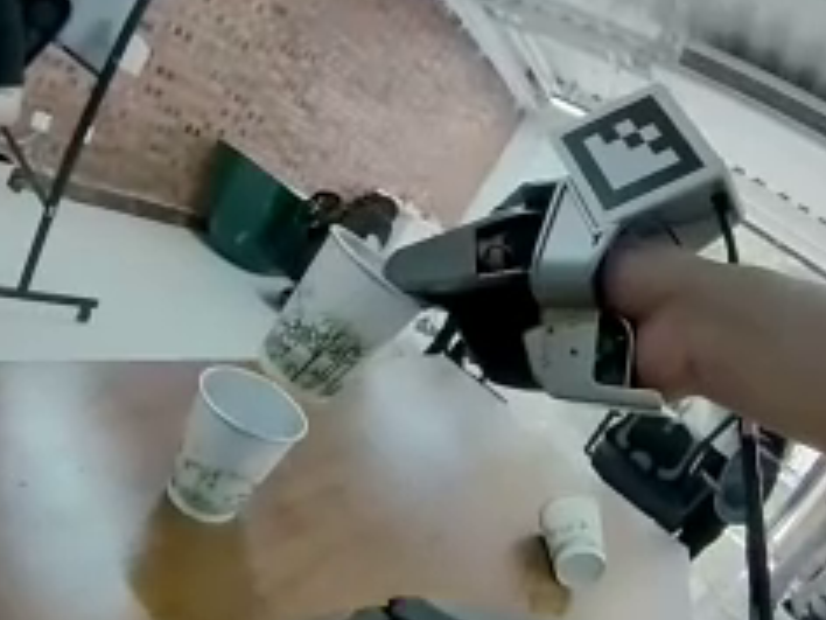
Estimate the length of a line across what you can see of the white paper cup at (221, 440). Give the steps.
Actual size ≈ 6.1 cm
Edge pixels: (189, 414), (265, 476)
Apparent size = √((265 − 189)² + (476 − 414)²) = 98 px
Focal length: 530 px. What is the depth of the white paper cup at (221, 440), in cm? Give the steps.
Distance from the camera = focal length × actual size / apparent size = 530 × 6.1 / 98 = 33.0 cm
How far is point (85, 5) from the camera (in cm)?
152.9
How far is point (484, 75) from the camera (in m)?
4.86
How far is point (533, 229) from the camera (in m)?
0.26
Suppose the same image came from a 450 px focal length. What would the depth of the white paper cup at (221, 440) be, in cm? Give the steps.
Distance from the camera = focal length × actual size / apparent size = 450 × 6.1 / 98 = 28.0 cm
